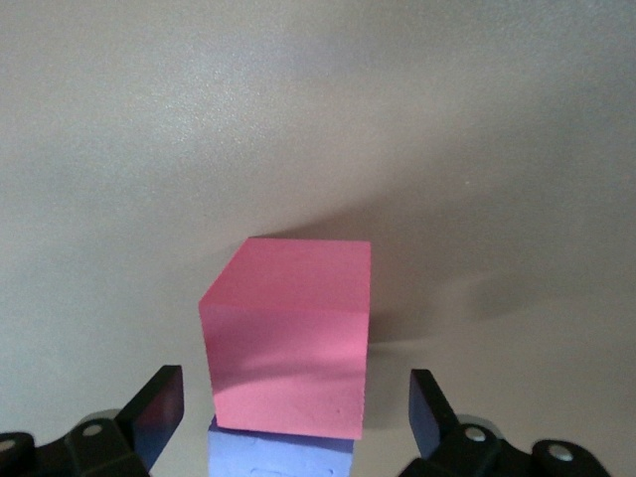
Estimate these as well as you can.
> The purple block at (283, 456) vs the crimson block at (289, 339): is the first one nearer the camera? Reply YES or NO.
NO
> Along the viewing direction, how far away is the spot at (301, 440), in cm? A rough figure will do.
Close to 16 centimeters.
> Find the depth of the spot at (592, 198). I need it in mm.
I'd estimate 160 millimeters.
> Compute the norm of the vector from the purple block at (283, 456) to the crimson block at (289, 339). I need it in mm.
Just about 62 millimeters.
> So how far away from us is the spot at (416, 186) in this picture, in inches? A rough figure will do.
7 inches, roughly.
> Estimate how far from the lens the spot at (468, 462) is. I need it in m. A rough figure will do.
0.09 meters.
